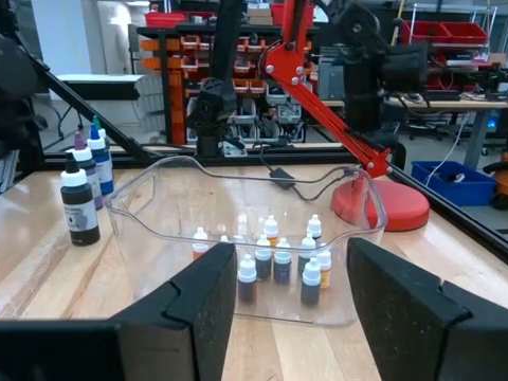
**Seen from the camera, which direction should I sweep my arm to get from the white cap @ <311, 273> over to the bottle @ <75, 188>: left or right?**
left

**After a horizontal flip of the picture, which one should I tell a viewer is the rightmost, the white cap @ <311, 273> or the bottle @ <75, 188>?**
the bottle

